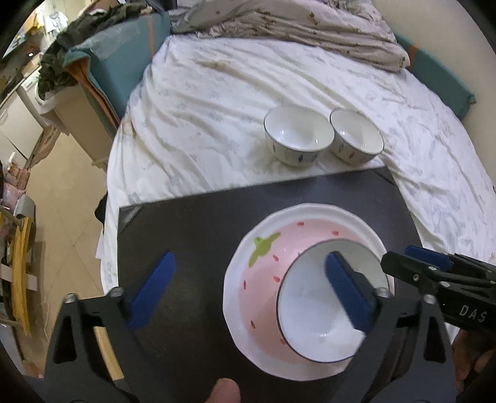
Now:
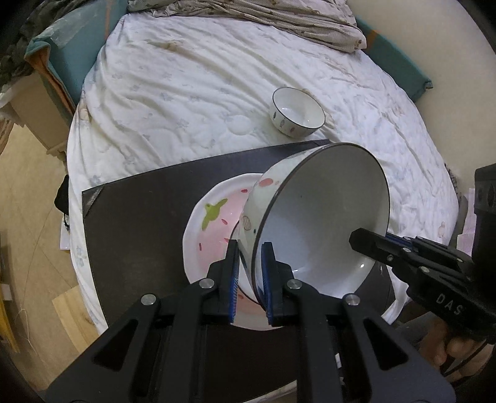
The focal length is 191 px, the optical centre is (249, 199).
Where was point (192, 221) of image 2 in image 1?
[239, 255]
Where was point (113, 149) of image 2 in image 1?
[157, 168]
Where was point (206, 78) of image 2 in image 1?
[257, 99]
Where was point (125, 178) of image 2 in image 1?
[166, 199]
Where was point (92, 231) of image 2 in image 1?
[125, 250]
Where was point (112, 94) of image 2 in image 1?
[157, 111]
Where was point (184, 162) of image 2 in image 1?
[234, 188]
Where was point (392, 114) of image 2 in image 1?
[443, 135]
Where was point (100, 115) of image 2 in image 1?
[144, 131]
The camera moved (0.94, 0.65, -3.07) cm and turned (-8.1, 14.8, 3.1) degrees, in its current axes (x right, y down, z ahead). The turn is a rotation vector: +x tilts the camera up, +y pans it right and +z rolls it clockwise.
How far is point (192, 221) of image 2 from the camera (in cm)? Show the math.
In image 1: (239, 255)
Lens distortion: small
With the camera's turn undone = (239, 255) rotated by (8.1, -14.8, -3.1) degrees = (191, 230)
Disparity in y = 230 − 221 = 9 px, too small to triangulate
Depth by eye ≈ 21.2 cm
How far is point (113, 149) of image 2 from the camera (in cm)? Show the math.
In image 1: (157, 168)
Lens distortion: too large to triangulate
Depth by eye ≈ 25.8 cm
